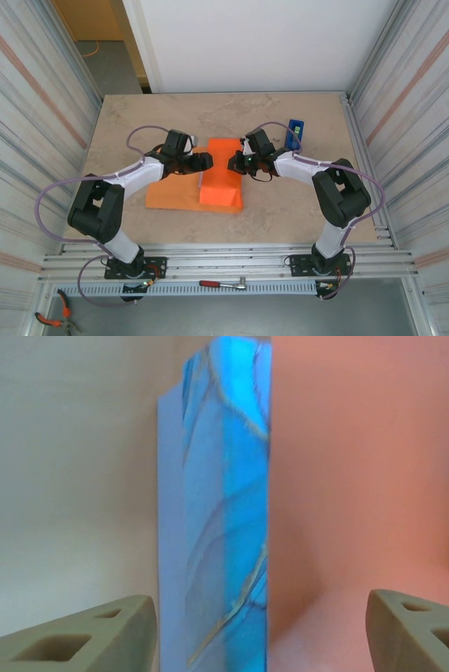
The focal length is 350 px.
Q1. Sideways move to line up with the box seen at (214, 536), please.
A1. 0.011 metres left

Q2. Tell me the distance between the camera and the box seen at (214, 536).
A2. Approx. 0.091 metres

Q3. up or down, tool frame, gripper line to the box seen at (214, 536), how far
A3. 0.019 metres up

